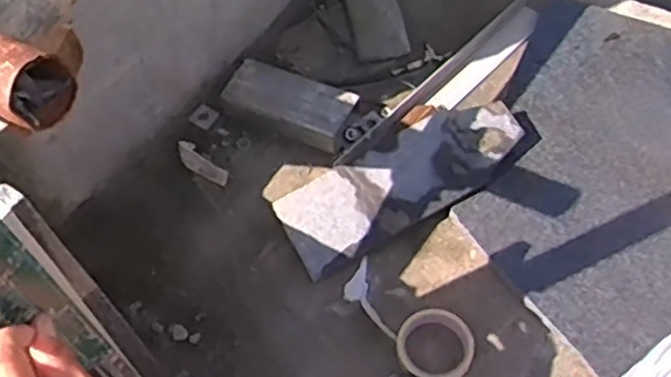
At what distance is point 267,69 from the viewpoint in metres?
1.101

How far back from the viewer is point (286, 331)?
2.955ft

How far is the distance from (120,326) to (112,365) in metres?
0.033

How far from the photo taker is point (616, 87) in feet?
3.563

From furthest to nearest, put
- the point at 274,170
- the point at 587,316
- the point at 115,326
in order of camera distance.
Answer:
the point at 274,170 > the point at 587,316 > the point at 115,326

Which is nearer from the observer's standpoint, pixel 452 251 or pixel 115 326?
pixel 115 326

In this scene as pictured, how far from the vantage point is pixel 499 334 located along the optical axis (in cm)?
88.9

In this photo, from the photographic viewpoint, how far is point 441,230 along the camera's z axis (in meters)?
0.983

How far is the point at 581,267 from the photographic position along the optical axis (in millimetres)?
918

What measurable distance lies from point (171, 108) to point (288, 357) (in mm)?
451

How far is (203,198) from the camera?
102.8 cm

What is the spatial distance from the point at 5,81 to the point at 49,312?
0.158m

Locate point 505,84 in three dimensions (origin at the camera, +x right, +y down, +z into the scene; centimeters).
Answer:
(28.4, -17.3, 112.7)

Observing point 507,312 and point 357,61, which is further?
point 357,61

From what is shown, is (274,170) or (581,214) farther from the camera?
(274,170)

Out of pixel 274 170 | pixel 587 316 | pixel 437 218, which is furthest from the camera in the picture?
pixel 274 170

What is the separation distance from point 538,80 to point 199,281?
2.057 feet

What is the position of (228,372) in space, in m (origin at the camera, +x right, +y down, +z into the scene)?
(-0.138, 0.238, 0.874)

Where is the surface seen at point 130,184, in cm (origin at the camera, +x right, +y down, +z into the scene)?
(-32.4, -0.6, 106.7)

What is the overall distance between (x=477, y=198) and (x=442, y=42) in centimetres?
33.7

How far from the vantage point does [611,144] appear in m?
1.028

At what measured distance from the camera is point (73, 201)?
0.993 meters

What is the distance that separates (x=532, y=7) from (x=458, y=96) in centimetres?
25.1
